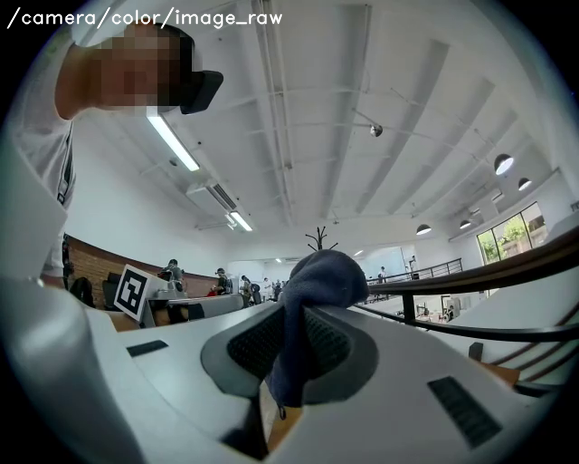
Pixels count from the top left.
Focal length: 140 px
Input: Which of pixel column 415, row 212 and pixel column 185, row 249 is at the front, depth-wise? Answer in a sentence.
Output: It looks like pixel column 185, row 249 is nearer.
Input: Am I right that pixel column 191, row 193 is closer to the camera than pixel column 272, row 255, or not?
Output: Yes
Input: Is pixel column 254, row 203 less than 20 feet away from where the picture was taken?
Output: Yes
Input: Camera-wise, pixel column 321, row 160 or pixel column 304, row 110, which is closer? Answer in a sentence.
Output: Pixel column 304, row 110 is nearer the lens.
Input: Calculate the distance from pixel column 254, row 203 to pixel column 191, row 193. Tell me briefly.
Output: About 6.7 feet apart.
